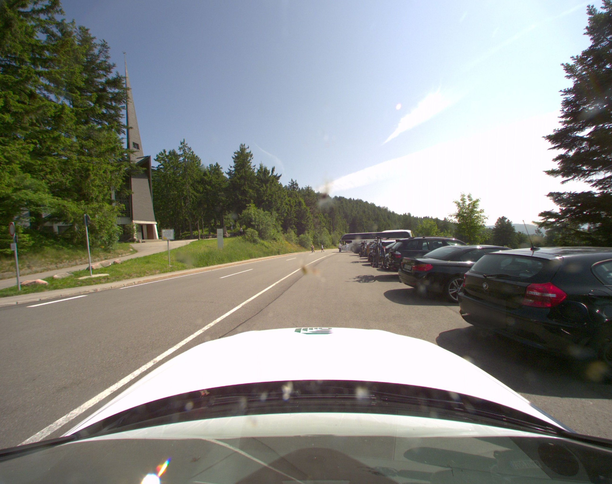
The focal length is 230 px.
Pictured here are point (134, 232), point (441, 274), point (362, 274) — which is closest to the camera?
point (441, 274)

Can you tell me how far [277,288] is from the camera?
7.82m

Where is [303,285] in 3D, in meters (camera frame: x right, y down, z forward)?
(-0.23, 1.57, 8.17)

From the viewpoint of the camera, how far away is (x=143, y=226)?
120 ft

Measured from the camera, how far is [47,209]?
1487 cm

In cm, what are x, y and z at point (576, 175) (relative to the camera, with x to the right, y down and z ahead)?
(1105, -265, 952)

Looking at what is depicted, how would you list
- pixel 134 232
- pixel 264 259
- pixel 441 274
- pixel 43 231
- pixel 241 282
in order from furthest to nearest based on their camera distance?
pixel 134 232 → pixel 264 259 → pixel 43 231 → pixel 241 282 → pixel 441 274

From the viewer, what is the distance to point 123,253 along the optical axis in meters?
21.2

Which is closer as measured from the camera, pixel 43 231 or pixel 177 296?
pixel 177 296

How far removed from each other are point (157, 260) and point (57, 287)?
7.77 metres

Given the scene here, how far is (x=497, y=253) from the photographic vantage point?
3.30m

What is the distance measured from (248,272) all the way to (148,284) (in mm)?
4780

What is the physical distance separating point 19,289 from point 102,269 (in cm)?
387

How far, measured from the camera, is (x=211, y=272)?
1486 centimetres

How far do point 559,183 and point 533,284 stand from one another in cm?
1106

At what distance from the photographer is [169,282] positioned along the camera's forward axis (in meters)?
10.9

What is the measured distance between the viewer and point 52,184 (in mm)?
16186

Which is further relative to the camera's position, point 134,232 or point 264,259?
point 134,232

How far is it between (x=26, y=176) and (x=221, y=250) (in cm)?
1592

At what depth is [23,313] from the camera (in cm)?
608

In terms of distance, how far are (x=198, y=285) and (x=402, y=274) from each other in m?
7.70

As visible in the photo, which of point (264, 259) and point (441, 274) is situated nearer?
point (441, 274)

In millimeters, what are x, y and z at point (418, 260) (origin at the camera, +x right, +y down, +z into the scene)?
(2782, 503, 5862)
